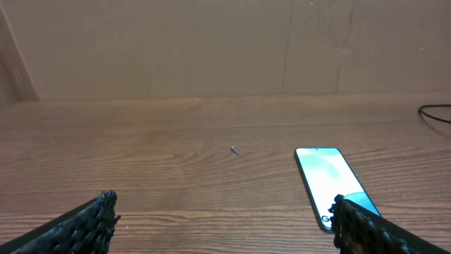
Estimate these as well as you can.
What is the separation between the fingertips and the phone? Tell me briefly.
Looks like 0.280 m.

